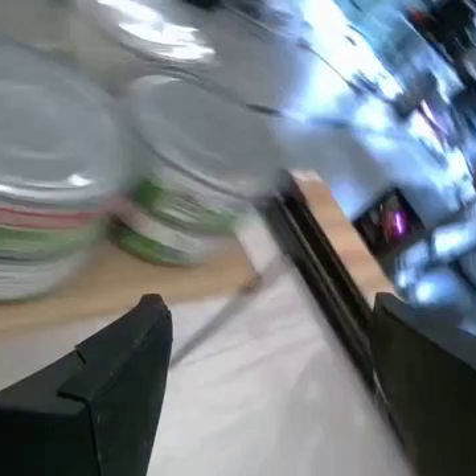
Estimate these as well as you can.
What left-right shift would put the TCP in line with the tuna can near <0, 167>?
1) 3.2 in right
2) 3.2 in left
2) 3.2 in left
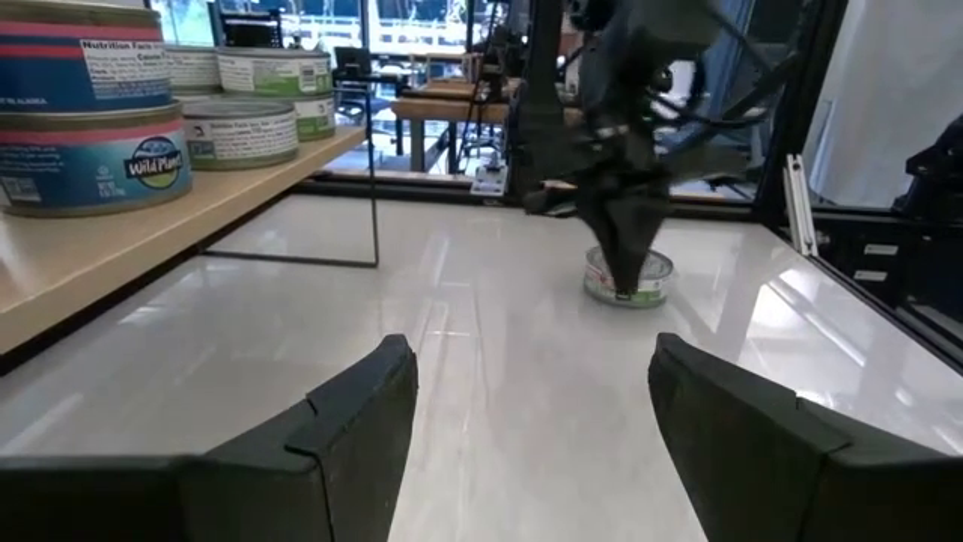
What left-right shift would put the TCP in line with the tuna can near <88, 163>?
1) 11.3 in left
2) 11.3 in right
1) 11.3 in left
